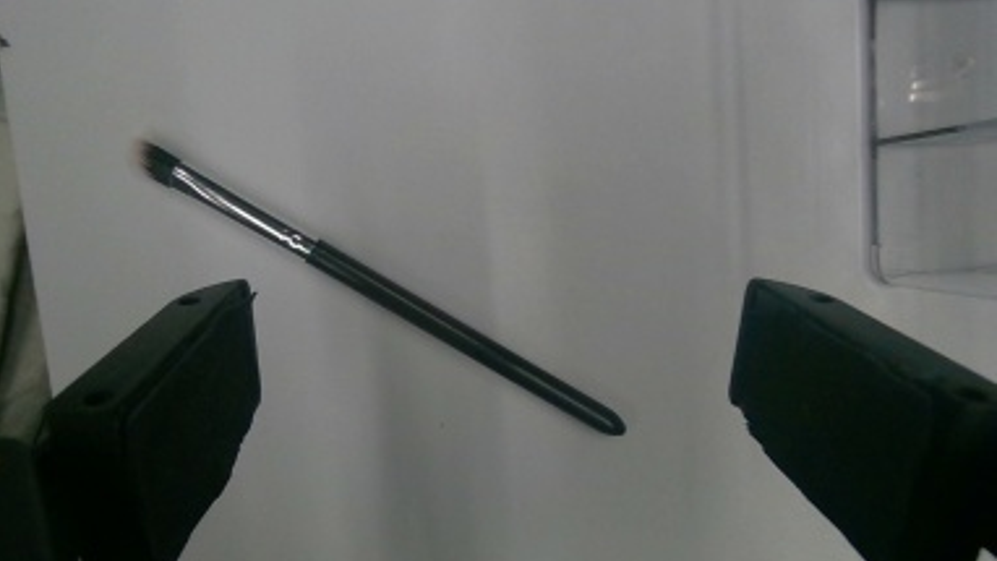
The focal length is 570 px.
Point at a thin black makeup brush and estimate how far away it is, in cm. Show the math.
Pixel: (165, 168)
Opposite edges: (142, 155), (626, 428)
Size in pixels = √((626 − 142)² + (428 − 155)²) = 556 px
Real size ≈ 15.6 cm
Distance from the camera = focal length × real size / size in pixels = 570 × 15.6 / 556 = 16.0 cm
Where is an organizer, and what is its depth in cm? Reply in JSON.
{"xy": [933, 3], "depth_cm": 16.0}
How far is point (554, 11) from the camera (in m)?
0.16
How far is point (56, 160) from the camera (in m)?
0.15
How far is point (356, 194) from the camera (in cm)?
15.7
